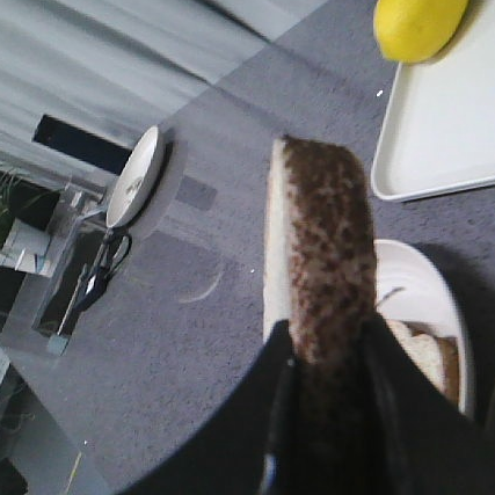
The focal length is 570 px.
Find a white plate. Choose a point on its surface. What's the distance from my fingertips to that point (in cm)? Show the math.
Where the fingertips would meet: pixel (338, 360), depth ≈ 11.7 cm
White plate: pixel (135, 182), depth ≈ 106.5 cm
Ahead = object depth - fingertip depth = 106.5 - 11.7 = 94.8 cm
Right of the fingertips ≈ -35.3 cm
Down from the fingertips ≈ -7.1 cm
Total distance = sqrt(ahead^2 + right^2 + down^2) = sqrt(94.8^2 + (-35.3)^2 + (-7.1)^2) = 101.4 cm
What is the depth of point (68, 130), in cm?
122.2
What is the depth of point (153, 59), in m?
0.978
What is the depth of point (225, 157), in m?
0.788
